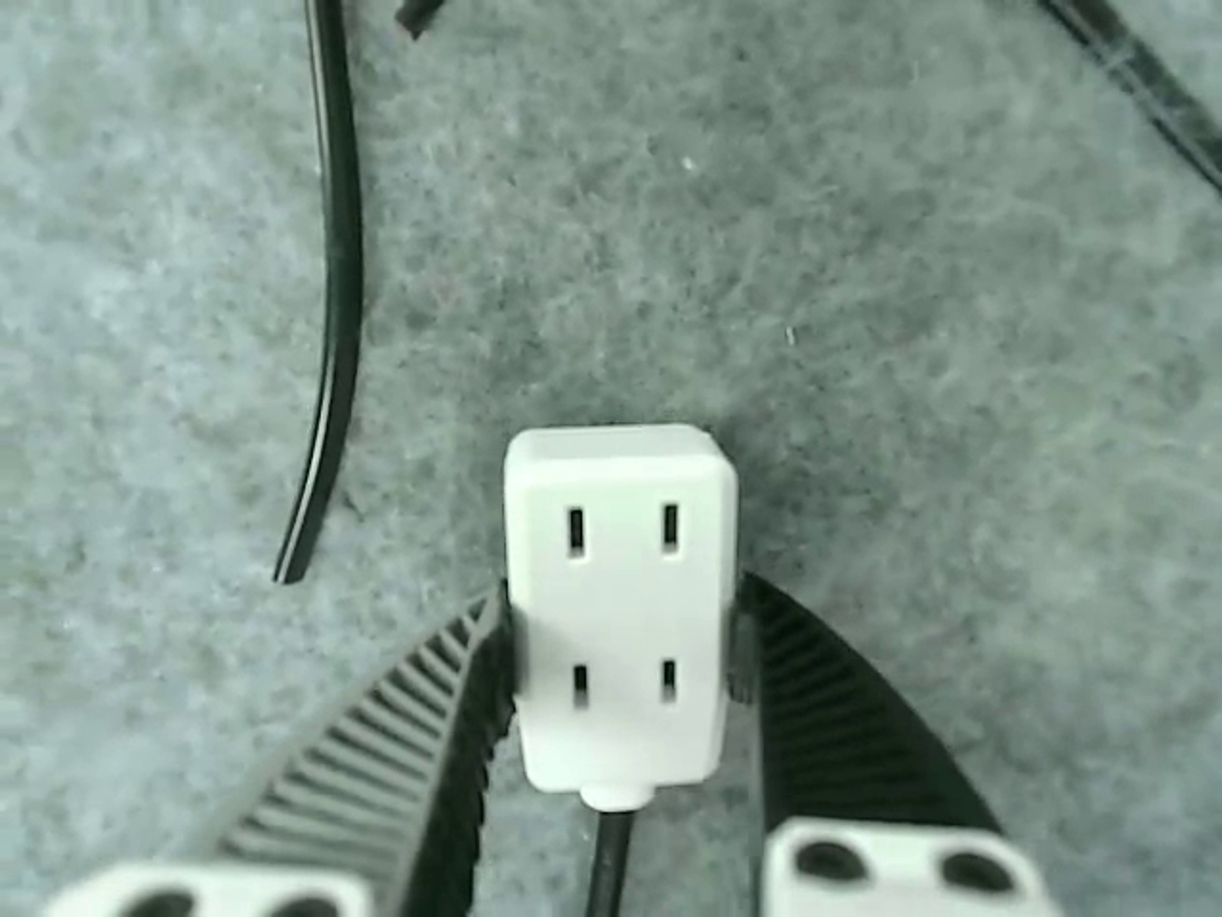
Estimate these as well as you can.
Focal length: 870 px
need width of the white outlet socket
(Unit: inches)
1.0 in
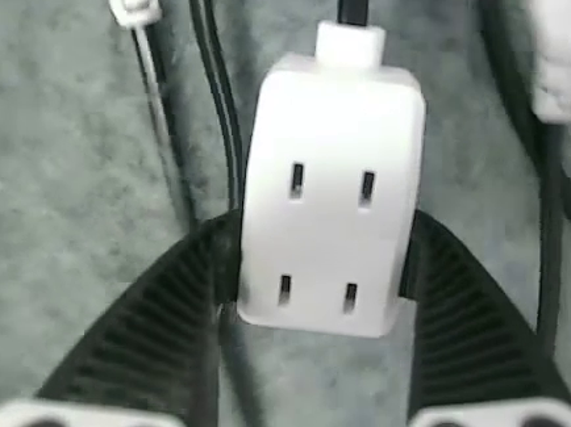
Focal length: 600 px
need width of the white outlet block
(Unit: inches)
1.3 in
